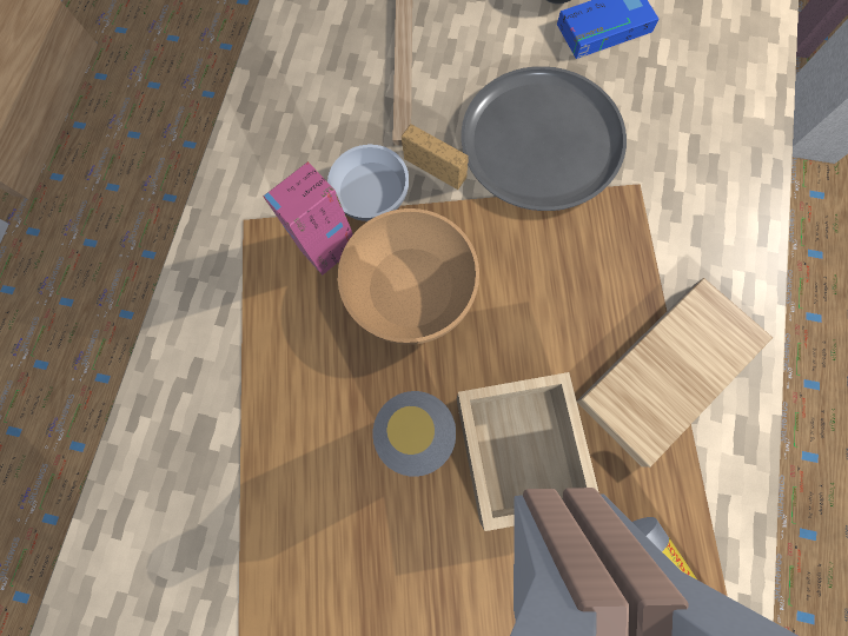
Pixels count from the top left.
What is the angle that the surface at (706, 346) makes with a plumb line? around 90°
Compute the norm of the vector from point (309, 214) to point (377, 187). around 134 millimeters
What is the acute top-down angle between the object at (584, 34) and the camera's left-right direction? around 21°
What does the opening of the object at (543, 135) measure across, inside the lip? around 158 millimeters
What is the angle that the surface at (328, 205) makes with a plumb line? around 0°
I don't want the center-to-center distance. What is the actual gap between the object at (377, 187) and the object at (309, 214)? around 8 millimeters
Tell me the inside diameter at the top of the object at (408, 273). around 118 millimeters
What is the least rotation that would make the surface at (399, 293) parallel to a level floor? around 0°
